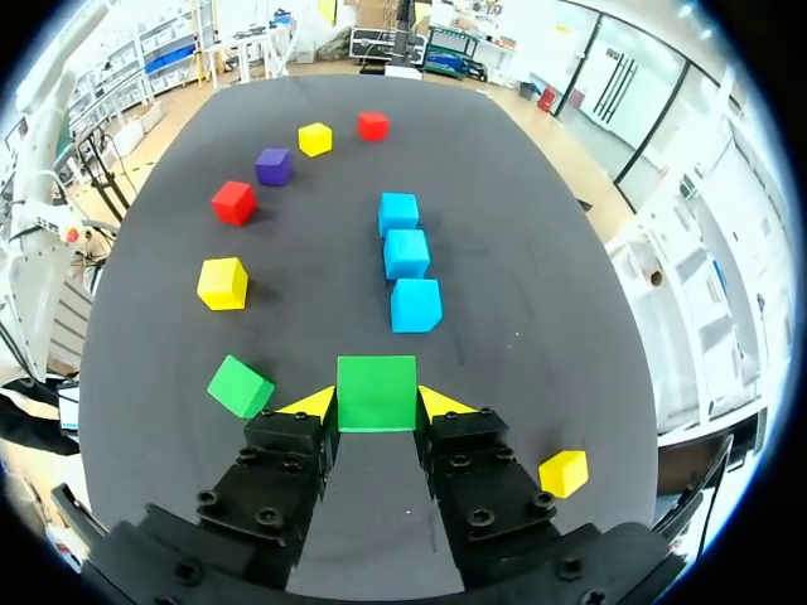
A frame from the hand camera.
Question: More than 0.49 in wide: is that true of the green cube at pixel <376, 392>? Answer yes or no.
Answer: yes

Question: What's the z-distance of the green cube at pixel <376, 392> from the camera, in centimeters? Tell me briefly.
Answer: The depth of the green cube at pixel <376, 392> is 9.4 cm.

